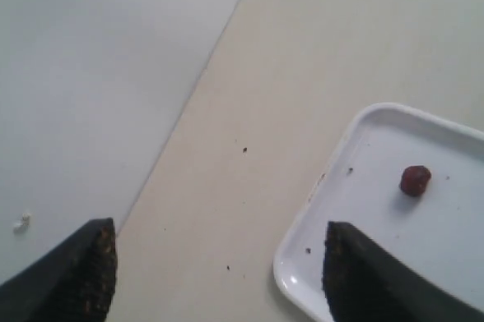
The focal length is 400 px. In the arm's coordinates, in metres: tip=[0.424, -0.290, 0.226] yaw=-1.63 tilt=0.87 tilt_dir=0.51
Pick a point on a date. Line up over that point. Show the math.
Date: at (414, 180)
Going straight down, the gripper lands at: (391, 273)
Error right in the picture ≈ 0.029 m
Error up in the picture ≈ 0.067 m
Picture right, in the arm's axes = (cos(yaw), sin(yaw)) = (cos(-1.63), sin(-1.63)) = (-0.059, -0.998)
Picture up, in the arm's axes = (-sin(yaw), cos(yaw)) = (0.998, -0.059)
Move = error right × picture right + error up × picture up = 0.029 × (-0.059, -0.998) + 0.067 × (0.998, -0.059) = (0.065, -0.033) m
Target = tip + move = (0.424, -0.290) + (0.065, -0.033) = (0.489, -0.323) m
Length of the move = √(0.065² + (-0.033)²) = 0.073 m
Lined up before moving (within 0.02 m)? 0.073 ≥ 0.02, so no
